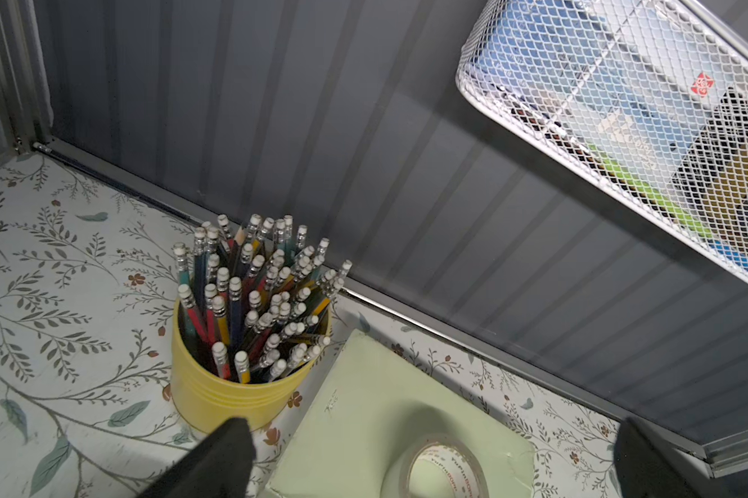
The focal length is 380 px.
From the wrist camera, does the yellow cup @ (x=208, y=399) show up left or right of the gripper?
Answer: left
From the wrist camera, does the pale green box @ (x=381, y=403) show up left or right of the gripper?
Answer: left
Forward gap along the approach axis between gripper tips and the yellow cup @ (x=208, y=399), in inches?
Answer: about 5.1in
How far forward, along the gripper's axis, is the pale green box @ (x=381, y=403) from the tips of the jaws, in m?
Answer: about 0.228m
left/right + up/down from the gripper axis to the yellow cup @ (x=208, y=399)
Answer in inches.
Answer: left 6.4in; down 5.7in
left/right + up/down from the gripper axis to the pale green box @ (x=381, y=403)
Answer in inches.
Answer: left 2.2in; down 10.7in
